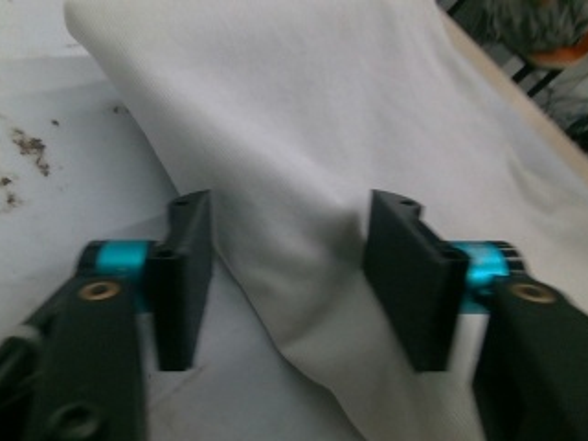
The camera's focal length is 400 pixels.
1. Tell me which of the cloth located at (344, 155) and the point at (160, 405) sits nearer to the lens.
point at (160, 405)
2. How far does the point at (478, 388) lie from the point of view of this shot? (in centimeters) Leave out the unit.
7.5
3. Which object, the point at (497, 401) or the point at (587, 39), has more distance to the camera?
point at (587, 39)
4. Let me know the depth of the point at (498, 263). (in centimeters) Leave out the unit.
8.3
5. Which is closer: the point at (429, 127), the point at (171, 138)?
point at (171, 138)
